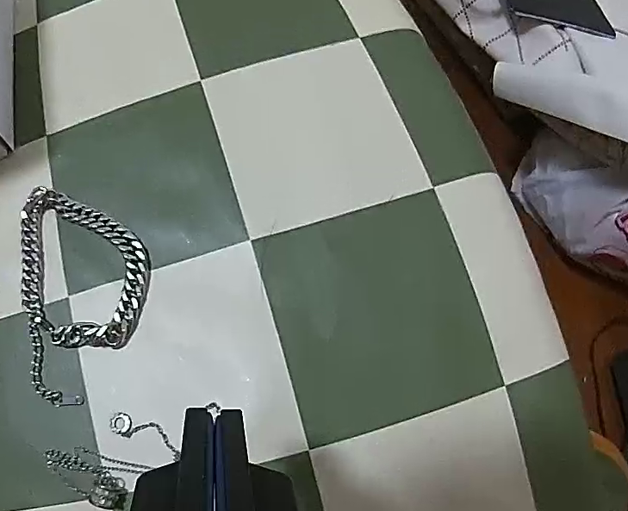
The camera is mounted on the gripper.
How far away from the viewer does the point at [412, 10] sit? Answer in cm. Number only. 77.3
The point at [2, 266] and the point at [97, 65]: which is further from the camera? point at [97, 65]
What's the camera's distance to the point at [327, 243]? Answer in cm. Number only. 19.6
From the camera, how far is the point at [320, 364]? Answer in cm. Number only. 18.2
